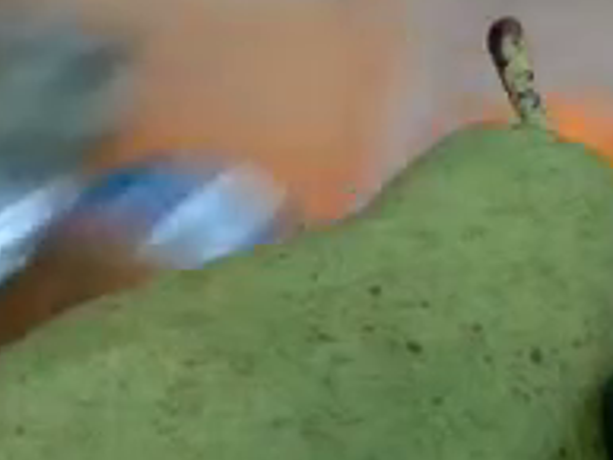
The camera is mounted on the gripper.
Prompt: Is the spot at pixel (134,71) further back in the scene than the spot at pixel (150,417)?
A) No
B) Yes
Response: B

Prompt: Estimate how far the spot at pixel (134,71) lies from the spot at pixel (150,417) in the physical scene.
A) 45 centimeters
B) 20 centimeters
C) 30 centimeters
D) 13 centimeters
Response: C

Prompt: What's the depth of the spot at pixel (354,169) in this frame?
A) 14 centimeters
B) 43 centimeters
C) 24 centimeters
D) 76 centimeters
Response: B

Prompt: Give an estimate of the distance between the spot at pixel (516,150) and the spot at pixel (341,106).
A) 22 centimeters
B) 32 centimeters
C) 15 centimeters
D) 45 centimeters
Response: B

